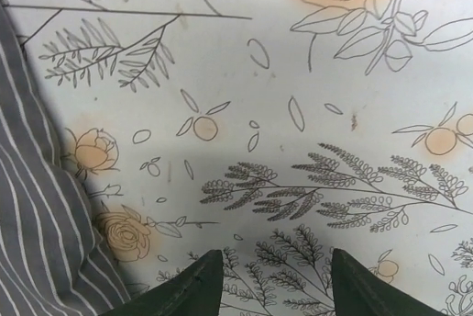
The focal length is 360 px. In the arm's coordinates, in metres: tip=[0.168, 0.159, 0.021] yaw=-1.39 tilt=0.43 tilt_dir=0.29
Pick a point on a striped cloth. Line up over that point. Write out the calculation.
Striped cloth: at (52, 277)
Spot straight below the gripper: (278, 245)
Gap right in the picture ~ -0.088 m
Gap up in the picture ~ -0.002 m
Picture right, in the arm's axes = (cos(yaw), sin(yaw)) = (cos(-1.39), sin(-1.39)) = (0.180, -0.984)
Picture up, in the arm's axes = (-sin(yaw), cos(yaw)) = (0.984, 0.180)
Move = gap right * picture right + gap up * picture up = -0.088 * (0.180, -0.984) + (-0.002) * (0.984, 0.180) = (-0.018, 0.086) m
Target = tip + move = (0.168, 0.159) + (-0.018, 0.086) = (0.150, 0.245) m
Length of the move = sqrt((-0.018)**2 + 0.086**2) = 0.088 m
Lined up to begin with (within 0.02 m)? 0.088 >= 0.02, so no
